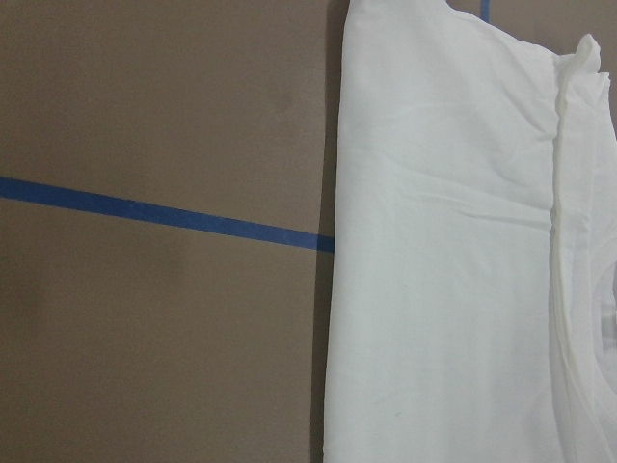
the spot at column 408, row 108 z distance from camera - 13 inches.
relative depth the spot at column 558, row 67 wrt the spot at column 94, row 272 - 7 inches.
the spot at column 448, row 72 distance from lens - 13 inches.
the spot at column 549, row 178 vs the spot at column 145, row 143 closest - The spot at column 145, row 143.
